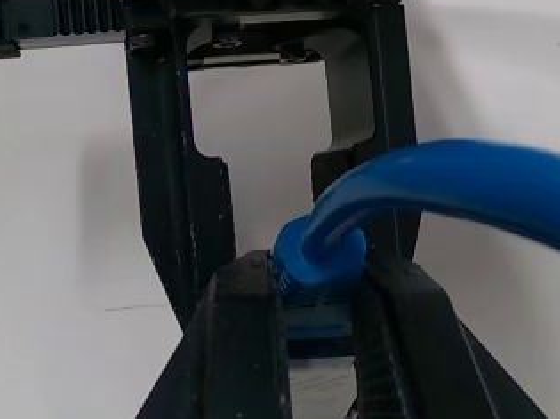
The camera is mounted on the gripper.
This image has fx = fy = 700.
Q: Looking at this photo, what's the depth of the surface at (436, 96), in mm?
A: About 187 millimeters
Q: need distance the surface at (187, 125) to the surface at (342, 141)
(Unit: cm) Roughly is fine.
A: About 3 centimeters
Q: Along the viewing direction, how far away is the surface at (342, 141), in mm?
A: About 137 millimeters
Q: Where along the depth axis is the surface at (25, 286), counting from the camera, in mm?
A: About 151 millimeters
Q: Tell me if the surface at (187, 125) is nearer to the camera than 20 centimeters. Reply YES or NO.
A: YES
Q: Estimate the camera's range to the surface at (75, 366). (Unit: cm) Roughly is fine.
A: About 14 centimeters
